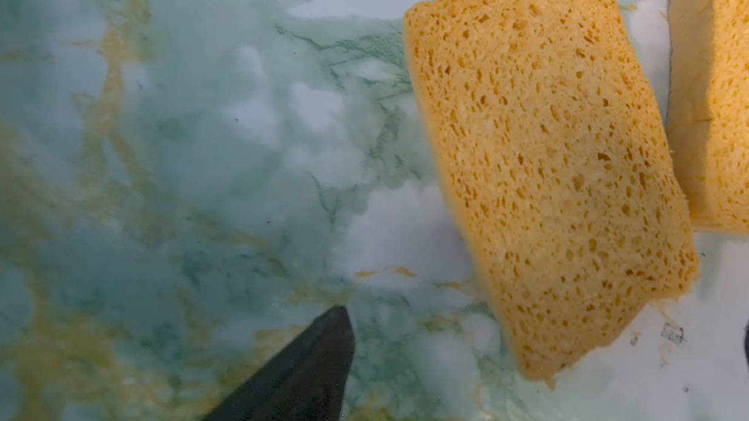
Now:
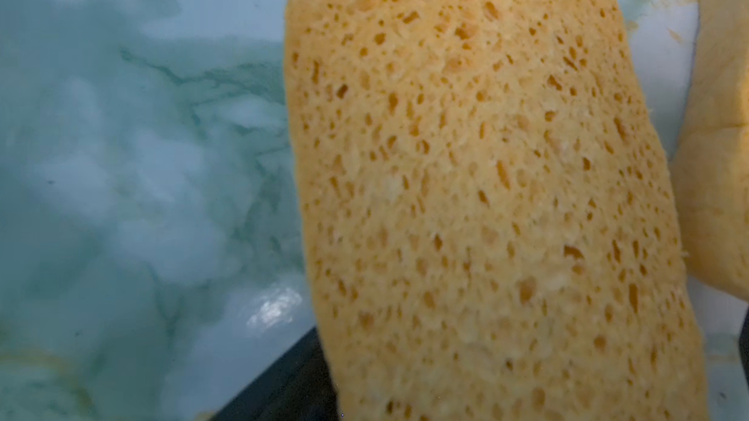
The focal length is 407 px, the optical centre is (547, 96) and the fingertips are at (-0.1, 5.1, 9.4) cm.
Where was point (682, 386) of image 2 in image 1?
[677, 229]
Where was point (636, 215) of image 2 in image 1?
[639, 131]
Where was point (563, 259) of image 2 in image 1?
[598, 162]
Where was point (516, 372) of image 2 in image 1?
[578, 231]
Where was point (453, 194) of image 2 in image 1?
[525, 128]
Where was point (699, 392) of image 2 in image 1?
[687, 232]
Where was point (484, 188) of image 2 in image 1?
[544, 123]
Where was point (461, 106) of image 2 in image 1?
[523, 73]
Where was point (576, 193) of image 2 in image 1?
[601, 120]
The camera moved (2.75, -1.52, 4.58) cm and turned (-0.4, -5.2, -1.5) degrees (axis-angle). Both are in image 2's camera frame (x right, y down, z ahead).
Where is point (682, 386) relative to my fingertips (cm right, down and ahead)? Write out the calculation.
Same point in image 1: (677, 229)
Lens distortion: small
Without the rotation = (677, 229) rotated by (0.4, 5.2, 1.5) degrees = (715, 234)
Shift in y = 234 - 386 = -152 px
Pixels from centre = 234 - 96 = 138 px
Depth = (focal length · move down - pixels from centre · move ahead) / shift = (407 · (-1.52) - 138 · 4.58) / (-152) = (-618.64 - 632.04) / (-152) = -1250.68 / (-152) = 8.2 cm
Right of the camera ≈ 2.7 cm
Down from the camera ≈ 5.5 cm
Offset = (right, down, depth) - fingertips = (2.7, 5.5, 8.2) - (-0.1, 5.1, 9.4) = (2.8, 0.4, -1.2) cm
Between the fingers? maybe
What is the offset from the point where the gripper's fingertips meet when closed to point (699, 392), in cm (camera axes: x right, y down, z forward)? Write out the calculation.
Same point in image 1: (687, 232)
Lens distortion: small
Without the rotation = (687, 232) rotated by (0.4, 5.2, 1.5) degrees = (726, 238)
Shift in y = 238 - 392 = -154 px
Pixels from centre = 238 - 96 = 142 px
Depth = (focal length · move down - pixels from centre · move ahead) / shift = (407 · (-1.52) - 142 · 4.58) / (-154) = (-618.64 - 650.36) / (-154) = -1269 / (-154) = 8.2 cm
Right of the camera ≈ 3.1 cm
Down from the camera ≈ 5.7 cm
Offset = (right, down, depth) - fingertips = (3.1, 5.7, 8.2) - (-0.1, 5.1, 9.4) = (3.2, 0.6, -1.2) cm
Between the fingers? maybe
